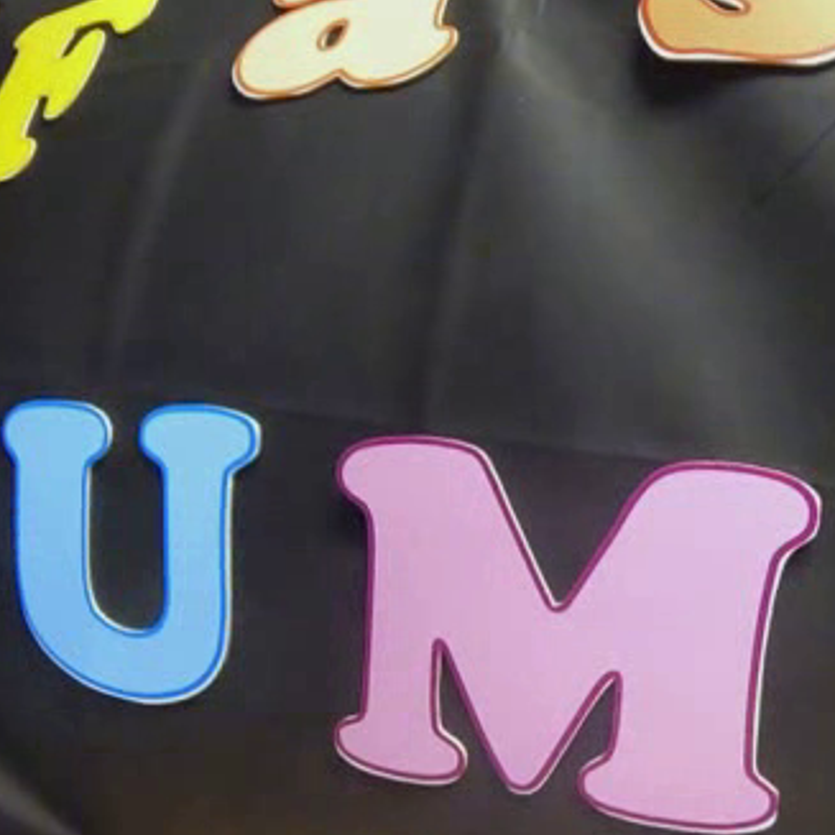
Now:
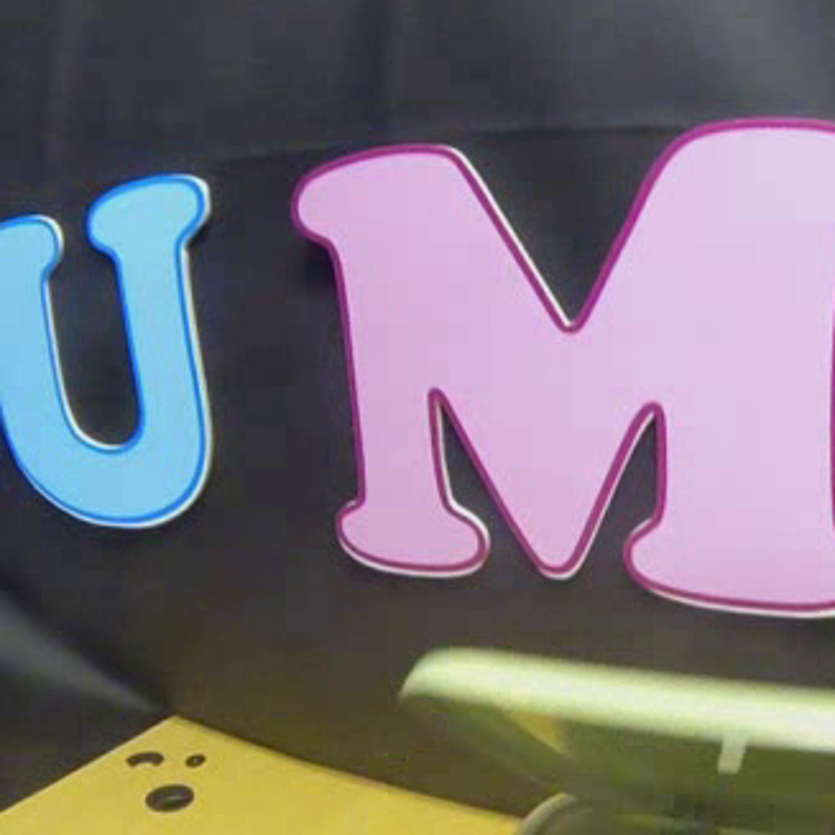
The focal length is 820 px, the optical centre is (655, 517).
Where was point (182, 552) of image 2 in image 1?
[173, 729]
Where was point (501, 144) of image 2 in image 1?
[518, 450]
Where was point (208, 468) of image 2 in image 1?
[220, 666]
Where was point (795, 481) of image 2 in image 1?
[718, 736]
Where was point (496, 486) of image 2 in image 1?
[479, 719]
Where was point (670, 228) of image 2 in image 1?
[642, 542]
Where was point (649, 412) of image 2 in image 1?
[610, 678]
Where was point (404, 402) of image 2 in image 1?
[411, 645]
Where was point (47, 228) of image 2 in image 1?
[97, 419]
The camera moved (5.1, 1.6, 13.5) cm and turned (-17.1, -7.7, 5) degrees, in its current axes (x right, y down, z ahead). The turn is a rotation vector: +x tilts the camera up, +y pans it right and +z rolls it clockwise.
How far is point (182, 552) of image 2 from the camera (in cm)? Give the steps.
Match in image 1: (173, 729)
Lens distortion: too large to triangulate
Depth by eye ≈ 59.3 cm
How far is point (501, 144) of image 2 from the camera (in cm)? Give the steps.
Match in image 1: (518, 450)
Lens distortion: too large to triangulate
Depth by eye ≈ 39.5 cm
